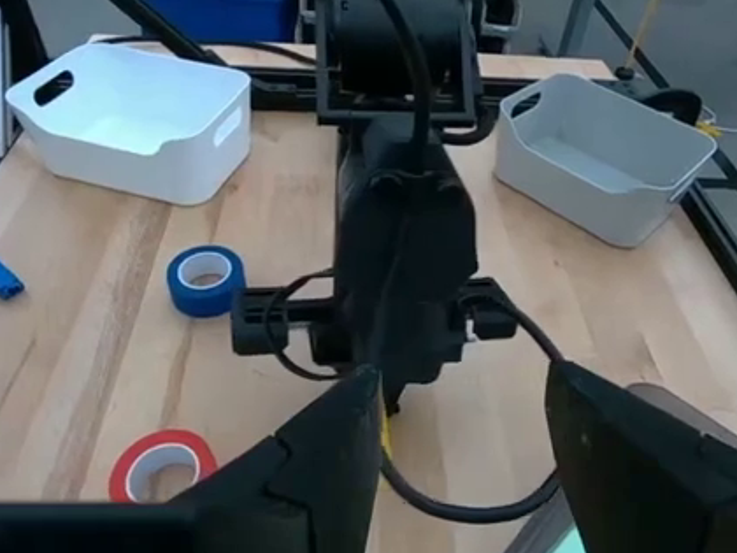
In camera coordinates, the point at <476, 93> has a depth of 278 millimetres.
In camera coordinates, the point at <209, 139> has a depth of 536 millimetres.
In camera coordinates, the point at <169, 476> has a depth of 374 millimetres.
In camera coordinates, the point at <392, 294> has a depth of 261 millimetres.
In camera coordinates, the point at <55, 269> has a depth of 503 millimetres.
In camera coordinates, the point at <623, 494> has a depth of 72 millimetres.
